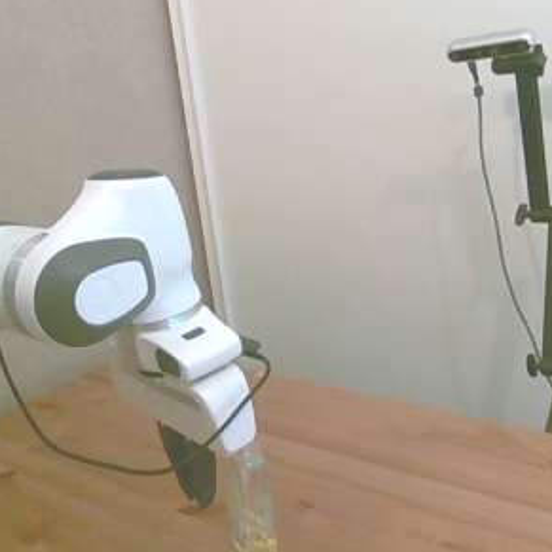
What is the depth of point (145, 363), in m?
0.672
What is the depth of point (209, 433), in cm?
66.7
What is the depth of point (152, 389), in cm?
73.1
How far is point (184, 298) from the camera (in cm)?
67.2
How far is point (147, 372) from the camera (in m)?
0.697
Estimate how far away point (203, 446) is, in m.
0.723
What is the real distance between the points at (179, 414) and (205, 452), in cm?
5.4
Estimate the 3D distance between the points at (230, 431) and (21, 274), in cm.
22.3
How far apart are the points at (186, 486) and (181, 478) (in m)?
0.012
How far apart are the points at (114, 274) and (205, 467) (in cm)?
24.5
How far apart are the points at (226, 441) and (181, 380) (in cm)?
6.6
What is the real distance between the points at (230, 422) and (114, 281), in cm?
16.3
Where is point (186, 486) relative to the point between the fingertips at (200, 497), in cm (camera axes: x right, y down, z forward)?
-1.4, -1.1, 0.2
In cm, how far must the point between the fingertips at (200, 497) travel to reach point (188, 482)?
1.9
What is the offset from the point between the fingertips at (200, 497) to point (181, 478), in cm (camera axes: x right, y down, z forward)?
-1.9, -2.1, -0.4
